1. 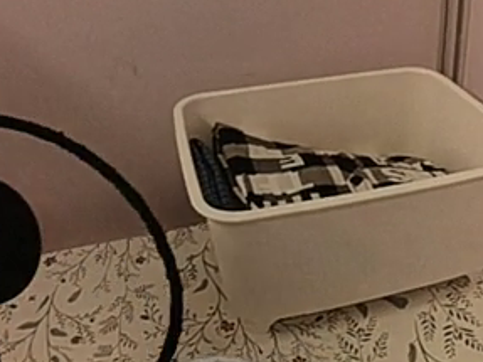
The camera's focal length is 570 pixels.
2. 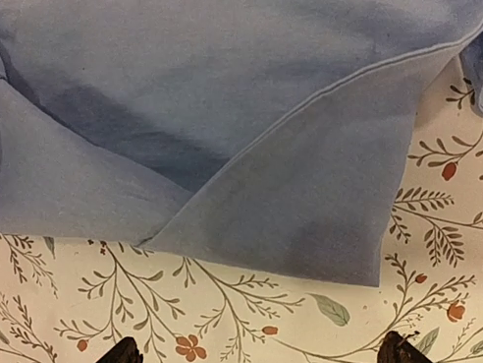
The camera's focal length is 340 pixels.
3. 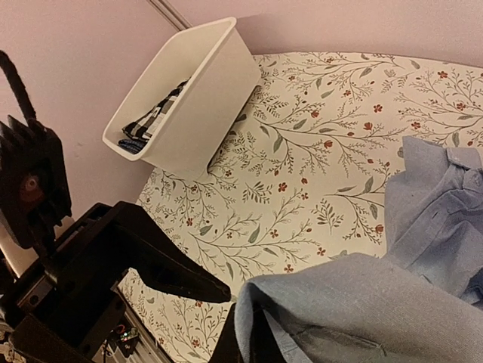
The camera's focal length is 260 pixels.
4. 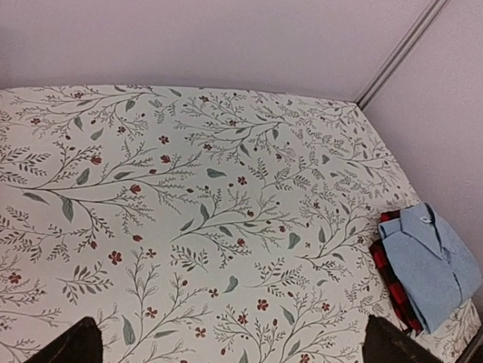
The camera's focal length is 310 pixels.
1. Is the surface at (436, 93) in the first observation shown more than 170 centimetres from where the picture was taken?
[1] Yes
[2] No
[2]
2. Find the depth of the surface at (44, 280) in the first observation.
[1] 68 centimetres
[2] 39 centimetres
[1]
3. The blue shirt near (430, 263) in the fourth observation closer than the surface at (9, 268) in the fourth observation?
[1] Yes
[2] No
[2]
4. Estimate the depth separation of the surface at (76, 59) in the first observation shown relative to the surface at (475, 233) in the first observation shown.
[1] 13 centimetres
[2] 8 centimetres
[1]
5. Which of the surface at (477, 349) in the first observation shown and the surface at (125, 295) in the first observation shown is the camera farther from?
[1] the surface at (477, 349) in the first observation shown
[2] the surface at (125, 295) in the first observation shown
[2]
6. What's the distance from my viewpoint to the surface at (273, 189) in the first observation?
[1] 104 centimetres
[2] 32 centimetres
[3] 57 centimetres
[3]
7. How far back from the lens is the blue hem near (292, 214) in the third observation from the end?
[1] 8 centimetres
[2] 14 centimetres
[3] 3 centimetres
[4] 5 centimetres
[2]
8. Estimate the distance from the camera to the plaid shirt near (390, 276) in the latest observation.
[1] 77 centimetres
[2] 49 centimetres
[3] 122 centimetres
[2]
